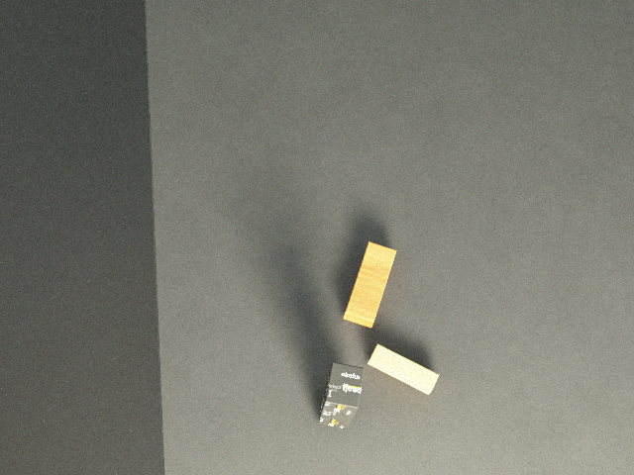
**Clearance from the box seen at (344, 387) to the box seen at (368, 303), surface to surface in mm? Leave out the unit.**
71

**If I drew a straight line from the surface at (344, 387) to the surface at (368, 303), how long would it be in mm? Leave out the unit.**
144

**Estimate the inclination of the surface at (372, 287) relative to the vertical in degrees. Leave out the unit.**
90

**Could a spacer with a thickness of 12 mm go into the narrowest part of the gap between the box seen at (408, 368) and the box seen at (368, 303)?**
yes

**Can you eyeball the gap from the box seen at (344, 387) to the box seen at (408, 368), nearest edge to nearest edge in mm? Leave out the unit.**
34

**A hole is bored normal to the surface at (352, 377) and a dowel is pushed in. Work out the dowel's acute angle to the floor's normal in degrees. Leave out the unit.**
0

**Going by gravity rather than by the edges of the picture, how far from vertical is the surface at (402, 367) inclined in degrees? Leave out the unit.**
89

